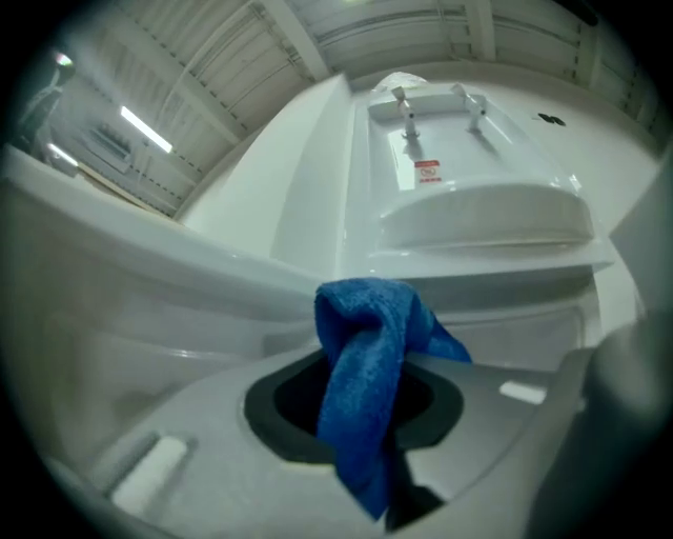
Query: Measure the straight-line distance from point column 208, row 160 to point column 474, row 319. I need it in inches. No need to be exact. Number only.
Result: 147
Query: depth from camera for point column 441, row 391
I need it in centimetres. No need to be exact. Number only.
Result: 5
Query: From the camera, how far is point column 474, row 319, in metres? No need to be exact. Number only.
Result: 0.11
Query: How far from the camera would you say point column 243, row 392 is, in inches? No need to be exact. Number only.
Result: 2
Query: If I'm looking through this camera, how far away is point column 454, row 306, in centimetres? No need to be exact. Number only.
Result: 13
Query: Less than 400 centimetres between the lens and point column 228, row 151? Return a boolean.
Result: True
